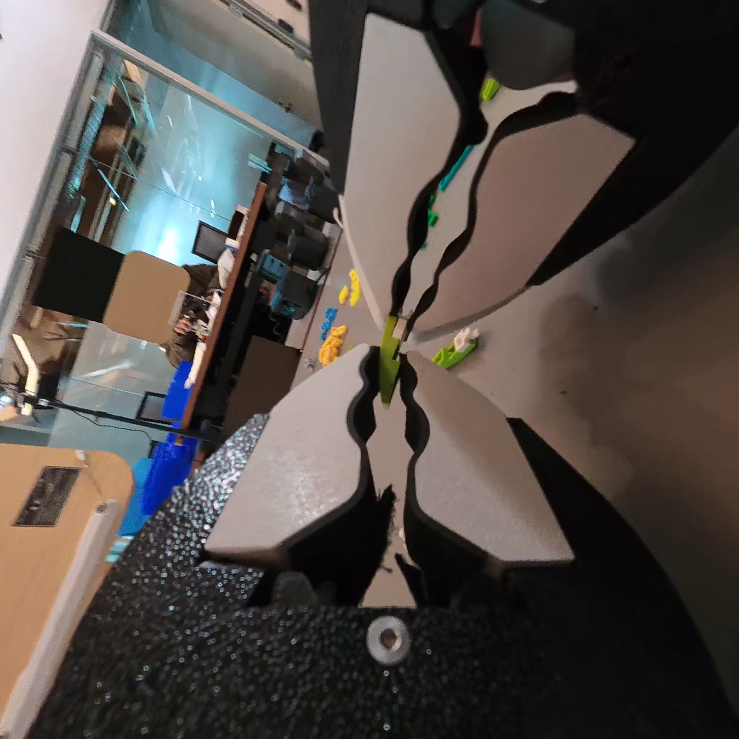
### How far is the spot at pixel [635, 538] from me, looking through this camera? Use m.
about 0.063 m

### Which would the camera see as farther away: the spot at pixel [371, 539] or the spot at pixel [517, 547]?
the spot at pixel [371, 539]

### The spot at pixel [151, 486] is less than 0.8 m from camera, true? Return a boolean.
false

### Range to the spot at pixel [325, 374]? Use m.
about 0.111 m

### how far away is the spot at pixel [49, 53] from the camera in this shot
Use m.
about 3.097 m

